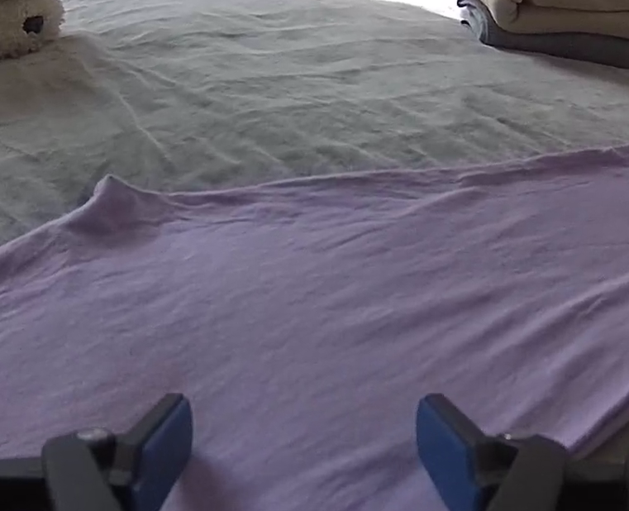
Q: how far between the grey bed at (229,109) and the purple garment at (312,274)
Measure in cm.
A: 17.2 cm
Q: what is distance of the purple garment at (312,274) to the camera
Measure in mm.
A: 225 mm
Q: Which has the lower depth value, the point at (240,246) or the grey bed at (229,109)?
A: the point at (240,246)
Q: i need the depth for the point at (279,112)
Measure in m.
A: 0.362 m
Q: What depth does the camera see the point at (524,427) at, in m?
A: 0.174 m
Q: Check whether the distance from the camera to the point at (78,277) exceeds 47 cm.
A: no
